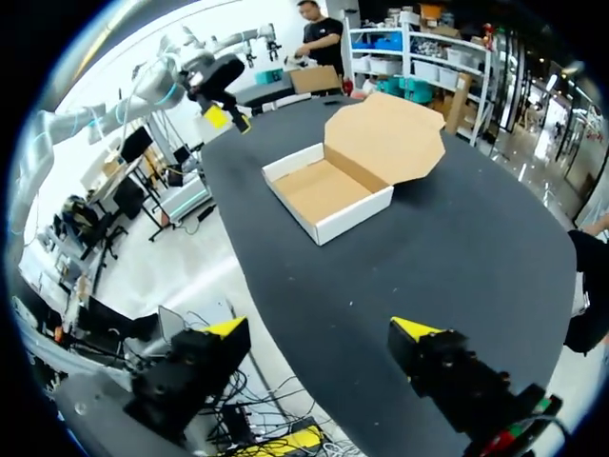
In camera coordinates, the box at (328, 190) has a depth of 14 inches.
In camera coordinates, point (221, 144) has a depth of 24 inches.
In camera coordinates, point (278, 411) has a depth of 25 inches.
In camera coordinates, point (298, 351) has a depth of 8 inches.
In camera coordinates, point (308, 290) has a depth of 10 inches.
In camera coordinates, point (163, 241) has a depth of 58 inches.
